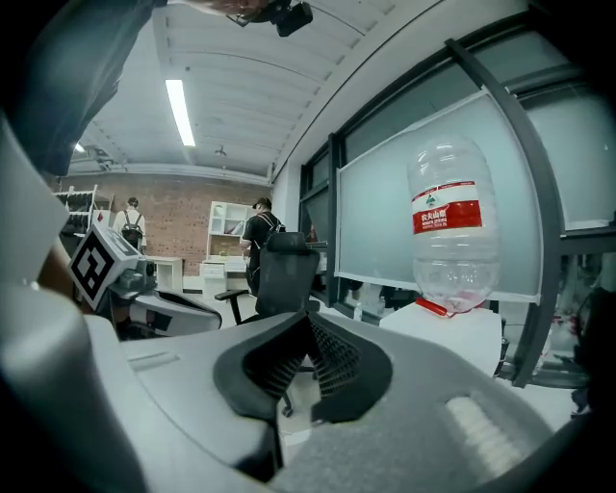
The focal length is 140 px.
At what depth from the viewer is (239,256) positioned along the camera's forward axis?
275.4 cm

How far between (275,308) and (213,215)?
225.4cm

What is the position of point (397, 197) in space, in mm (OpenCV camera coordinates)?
(663, -336, 963)

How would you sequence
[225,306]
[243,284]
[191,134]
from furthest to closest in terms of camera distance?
[243,284] > [225,306] > [191,134]

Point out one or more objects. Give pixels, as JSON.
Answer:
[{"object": "dispenser", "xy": [452, 331]}]

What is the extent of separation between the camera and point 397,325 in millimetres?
292

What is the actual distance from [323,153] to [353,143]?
0.612 metres

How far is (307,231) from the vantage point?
2222 mm

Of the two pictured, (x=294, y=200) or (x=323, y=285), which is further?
(x=294, y=200)

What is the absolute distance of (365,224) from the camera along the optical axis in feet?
4.073

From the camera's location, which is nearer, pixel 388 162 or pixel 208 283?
pixel 388 162

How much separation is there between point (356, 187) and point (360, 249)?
0.614 meters

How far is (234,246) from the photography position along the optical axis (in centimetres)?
274.9

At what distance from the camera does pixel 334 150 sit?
5.209 feet

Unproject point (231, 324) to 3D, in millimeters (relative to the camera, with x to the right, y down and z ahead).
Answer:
(-944, 1003, 1555)

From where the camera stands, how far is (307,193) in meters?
2.164

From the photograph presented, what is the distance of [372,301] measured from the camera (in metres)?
1.172

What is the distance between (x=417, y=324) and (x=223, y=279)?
2.527 metres
